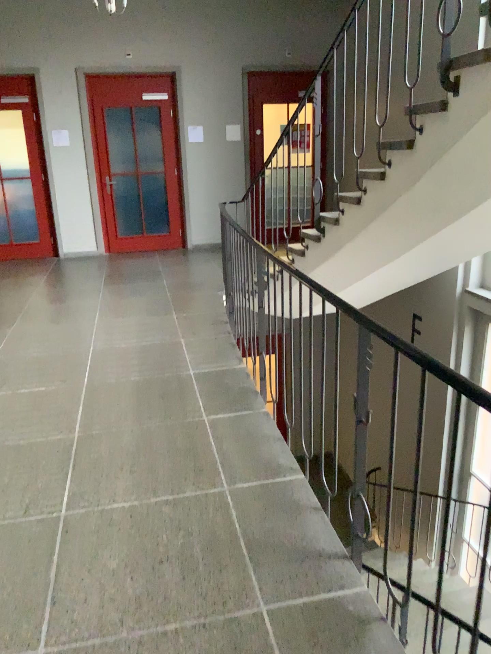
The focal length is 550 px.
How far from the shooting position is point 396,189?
2.97 m

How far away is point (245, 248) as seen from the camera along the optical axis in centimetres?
336

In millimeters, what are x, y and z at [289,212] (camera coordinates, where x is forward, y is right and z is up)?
(4379, 358, 867)

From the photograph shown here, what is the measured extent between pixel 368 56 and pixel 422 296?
2.20 m

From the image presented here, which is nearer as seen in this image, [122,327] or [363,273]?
[363,273]

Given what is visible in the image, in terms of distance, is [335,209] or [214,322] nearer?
[335,209]

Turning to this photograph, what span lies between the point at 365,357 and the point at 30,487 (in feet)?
5.36

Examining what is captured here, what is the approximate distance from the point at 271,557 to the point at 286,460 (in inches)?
26.4

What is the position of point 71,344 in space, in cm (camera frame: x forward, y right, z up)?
(425, -135, -20)

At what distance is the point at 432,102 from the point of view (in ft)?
8.33

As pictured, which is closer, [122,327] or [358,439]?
[358,439]

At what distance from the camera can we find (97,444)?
278 cm

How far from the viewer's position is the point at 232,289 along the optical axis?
11.6ft

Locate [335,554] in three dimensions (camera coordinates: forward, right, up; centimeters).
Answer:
(199, 33, -86)

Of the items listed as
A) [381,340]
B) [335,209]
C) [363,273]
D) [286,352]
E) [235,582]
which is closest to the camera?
[381,340]

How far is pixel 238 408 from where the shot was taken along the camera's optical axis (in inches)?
124

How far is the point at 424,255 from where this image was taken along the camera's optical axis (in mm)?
3727

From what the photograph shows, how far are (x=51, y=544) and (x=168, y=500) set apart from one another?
491mm

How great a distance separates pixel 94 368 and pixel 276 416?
4.83 ft

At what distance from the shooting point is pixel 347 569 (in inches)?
75.8

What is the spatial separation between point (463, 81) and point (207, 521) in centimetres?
210

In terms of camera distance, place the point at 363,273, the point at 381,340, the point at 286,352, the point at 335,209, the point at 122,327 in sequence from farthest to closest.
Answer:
the point at 122,327 > the point at 363,273 > the point at 335,209 > the point at 286,352 > the point at 381,340

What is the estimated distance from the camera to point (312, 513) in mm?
2225
